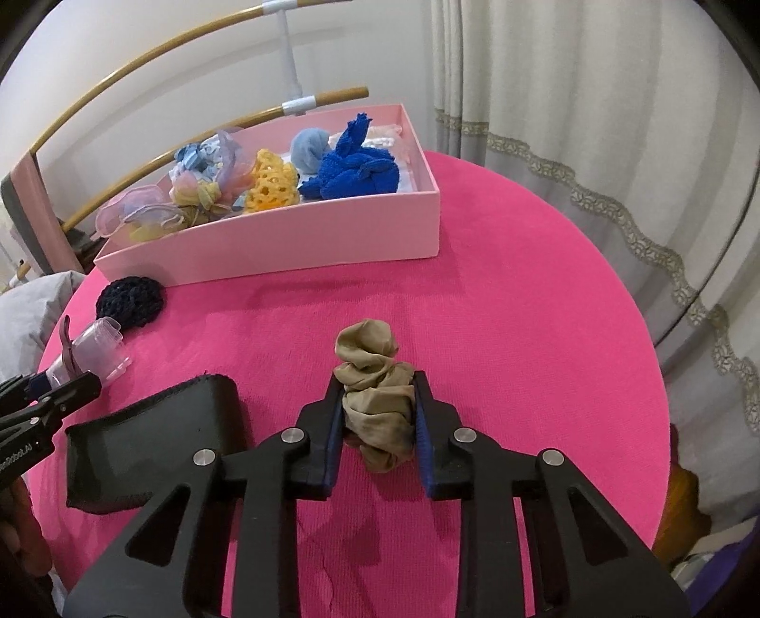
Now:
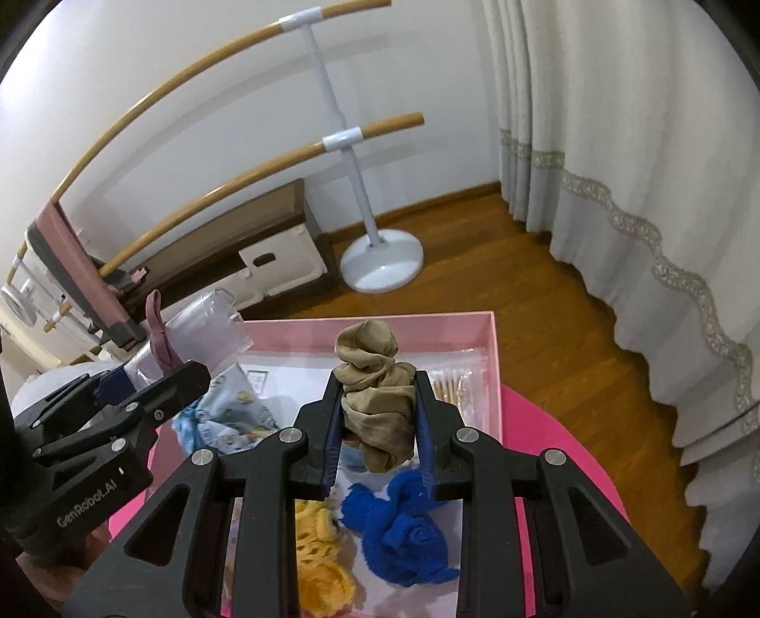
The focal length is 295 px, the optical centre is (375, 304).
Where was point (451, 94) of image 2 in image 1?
[393, 78]
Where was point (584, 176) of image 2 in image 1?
[506, 136]
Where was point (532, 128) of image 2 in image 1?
[463, 102]
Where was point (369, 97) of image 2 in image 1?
[323, 77]
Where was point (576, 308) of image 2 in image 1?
hidden
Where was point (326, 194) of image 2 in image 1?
hidden
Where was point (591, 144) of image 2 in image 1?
[511, 109]
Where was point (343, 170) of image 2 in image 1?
hidden
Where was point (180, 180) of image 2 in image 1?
[147, 143]
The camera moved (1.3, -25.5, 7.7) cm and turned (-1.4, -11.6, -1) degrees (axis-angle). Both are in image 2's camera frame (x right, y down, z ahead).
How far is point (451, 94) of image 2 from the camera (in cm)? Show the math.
Match in image 1: (393, 78)
Lens distortion: too large to triangulate
Depth by eye: about 105.6 cm
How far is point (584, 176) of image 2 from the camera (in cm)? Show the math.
Match in image 1: (506, 136)
Lens distortion: too large to triangulate
Depth by eye: about 73.3 cm
